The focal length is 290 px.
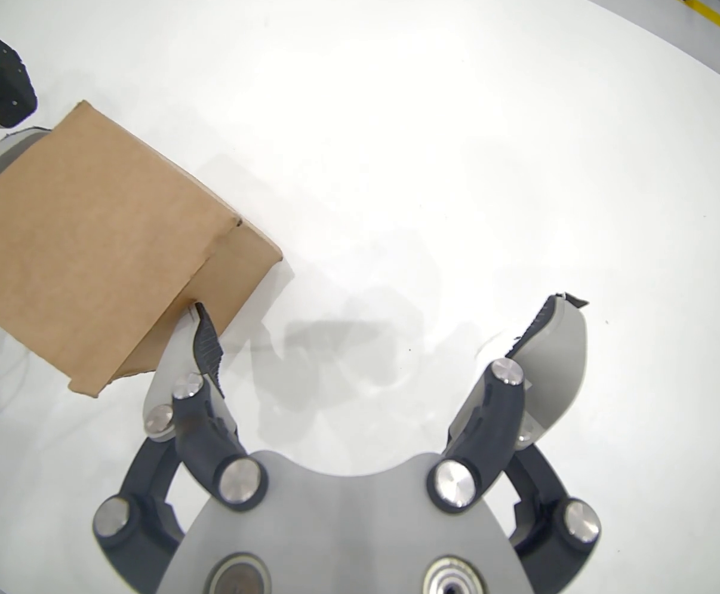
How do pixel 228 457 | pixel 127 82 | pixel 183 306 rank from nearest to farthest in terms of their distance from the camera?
pixel 228 457, pixel 183 306, pixel 127 82

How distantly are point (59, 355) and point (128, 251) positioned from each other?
0.138ft

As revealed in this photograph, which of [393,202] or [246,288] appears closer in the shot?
[246,288]

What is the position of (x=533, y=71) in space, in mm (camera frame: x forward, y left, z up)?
(196, -129, 168)

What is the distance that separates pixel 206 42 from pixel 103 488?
313mm

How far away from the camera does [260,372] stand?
17.6cm

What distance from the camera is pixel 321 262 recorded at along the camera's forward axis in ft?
0.59

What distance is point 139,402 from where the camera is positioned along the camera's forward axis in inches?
6.83

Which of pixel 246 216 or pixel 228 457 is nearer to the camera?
pixel 228 457

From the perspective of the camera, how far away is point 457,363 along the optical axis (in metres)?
0.18

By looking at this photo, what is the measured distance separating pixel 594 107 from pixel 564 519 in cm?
26.6

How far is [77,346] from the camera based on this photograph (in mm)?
89

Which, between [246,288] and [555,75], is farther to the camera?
[555,75]

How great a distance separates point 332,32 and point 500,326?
239mm

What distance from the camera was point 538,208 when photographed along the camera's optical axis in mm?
188

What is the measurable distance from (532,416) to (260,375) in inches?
5.85

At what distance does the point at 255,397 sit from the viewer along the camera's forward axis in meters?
0.18

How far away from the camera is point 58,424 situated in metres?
0.17

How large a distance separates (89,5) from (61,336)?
11.73 inches

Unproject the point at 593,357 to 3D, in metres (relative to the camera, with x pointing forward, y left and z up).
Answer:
(0.183, -0.153, -0.040)

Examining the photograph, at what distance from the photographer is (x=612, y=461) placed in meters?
0.18

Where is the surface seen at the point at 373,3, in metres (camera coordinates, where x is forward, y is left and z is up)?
(0.196, -0.010, 0.223)

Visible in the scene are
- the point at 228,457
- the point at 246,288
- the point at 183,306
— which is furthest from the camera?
the point at 246,288
